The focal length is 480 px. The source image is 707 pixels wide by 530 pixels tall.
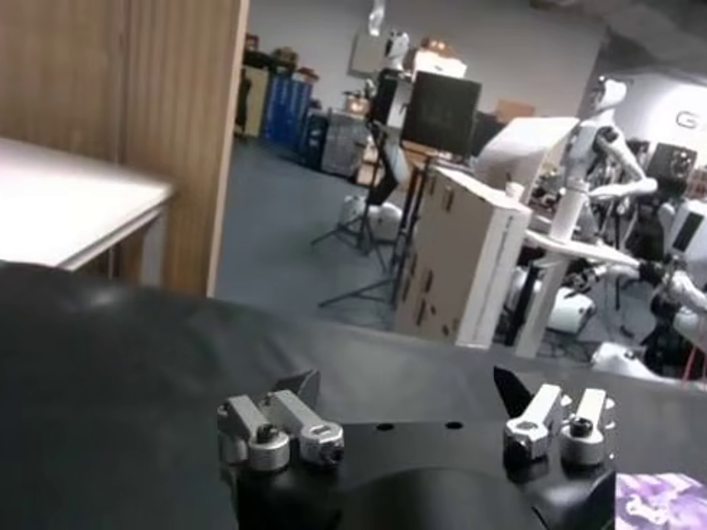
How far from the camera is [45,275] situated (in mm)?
536

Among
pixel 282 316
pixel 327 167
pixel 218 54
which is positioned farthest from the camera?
pixel 327 167

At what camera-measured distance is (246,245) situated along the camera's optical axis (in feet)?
10.21

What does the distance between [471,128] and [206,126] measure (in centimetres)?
138.5

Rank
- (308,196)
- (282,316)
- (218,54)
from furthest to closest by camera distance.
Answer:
1. (308,196)
2. (218,54)
3. (282,316)

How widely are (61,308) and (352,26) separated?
6672 mm

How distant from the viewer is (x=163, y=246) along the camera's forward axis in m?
1.13

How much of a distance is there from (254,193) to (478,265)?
3.37 metres

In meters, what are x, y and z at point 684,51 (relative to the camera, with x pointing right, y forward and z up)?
(4.140, 5.565, 2.673)

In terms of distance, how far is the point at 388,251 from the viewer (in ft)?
12.05

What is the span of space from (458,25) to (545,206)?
4.34m

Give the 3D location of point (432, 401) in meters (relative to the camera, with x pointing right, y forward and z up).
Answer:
(0.080, 0.472, -0.137)

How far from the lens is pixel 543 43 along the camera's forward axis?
596.9cm

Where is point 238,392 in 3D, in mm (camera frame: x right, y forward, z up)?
(-100, 423, -112)

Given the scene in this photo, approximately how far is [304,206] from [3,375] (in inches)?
159.89

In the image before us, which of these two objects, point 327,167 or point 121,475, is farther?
point 327,167

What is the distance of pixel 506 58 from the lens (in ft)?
19.86

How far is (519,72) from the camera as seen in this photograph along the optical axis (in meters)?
6.11

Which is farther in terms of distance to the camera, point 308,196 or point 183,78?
point 308,196

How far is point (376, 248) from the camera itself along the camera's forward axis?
354.4 cm

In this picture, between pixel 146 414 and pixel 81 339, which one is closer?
pixel 146 414

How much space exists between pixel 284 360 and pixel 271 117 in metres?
6.58

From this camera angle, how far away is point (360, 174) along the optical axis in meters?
6.03
